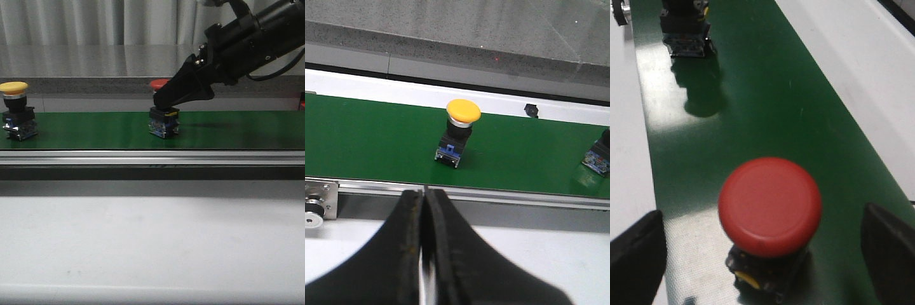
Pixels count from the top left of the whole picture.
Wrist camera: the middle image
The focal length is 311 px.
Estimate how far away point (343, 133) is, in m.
0.386
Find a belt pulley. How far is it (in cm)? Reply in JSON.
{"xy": [308, 219], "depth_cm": 33.1}
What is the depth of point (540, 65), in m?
0.615
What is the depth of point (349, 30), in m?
0.557
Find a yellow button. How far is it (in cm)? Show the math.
Location: (463, 111)
Endpoints: (446, 111), (480, 111)
Apparent span = 480 - 446 = 34 px
Real span ≈ 3.7 cm
Distance from the camera = focal length · real span / apparent span = 311 · 3.7 / 34 = 33.8 cm
